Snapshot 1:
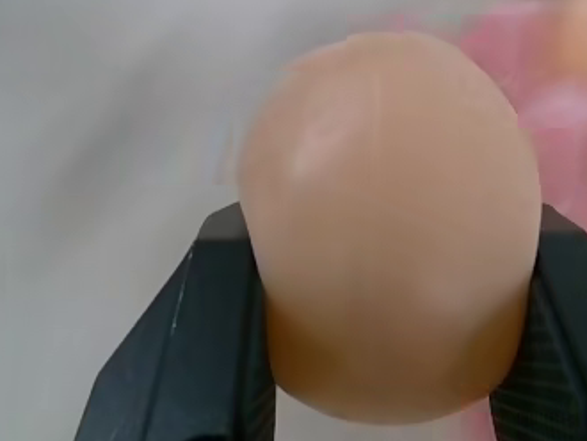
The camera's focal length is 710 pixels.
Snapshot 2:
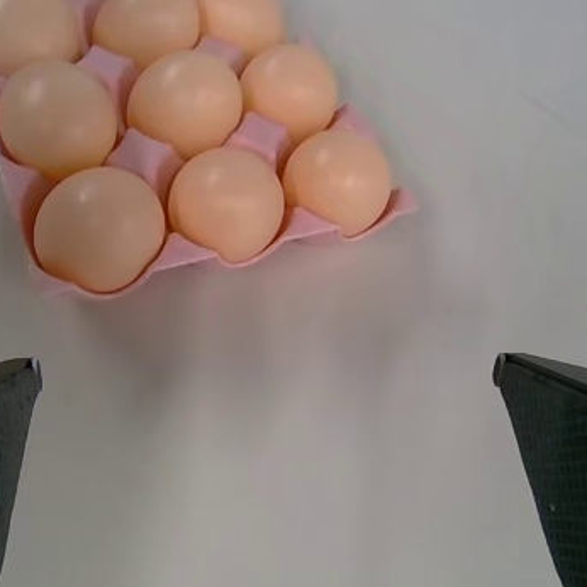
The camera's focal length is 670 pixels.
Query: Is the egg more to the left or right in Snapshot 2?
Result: left
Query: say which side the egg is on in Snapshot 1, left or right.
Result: right
